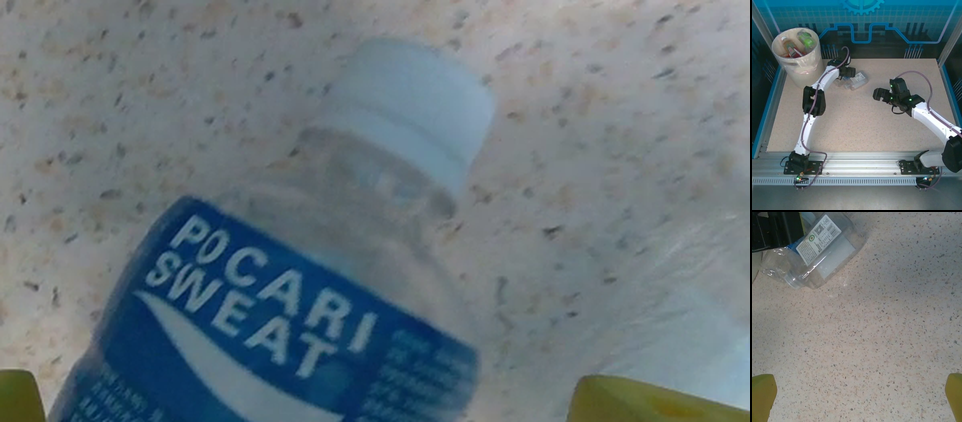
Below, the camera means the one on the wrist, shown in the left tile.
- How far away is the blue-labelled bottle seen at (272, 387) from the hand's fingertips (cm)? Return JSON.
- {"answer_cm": 1.4}
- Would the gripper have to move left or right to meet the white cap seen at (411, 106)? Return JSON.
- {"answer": "right"}
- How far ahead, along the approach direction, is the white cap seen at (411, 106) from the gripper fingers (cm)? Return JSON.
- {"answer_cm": 3.3}
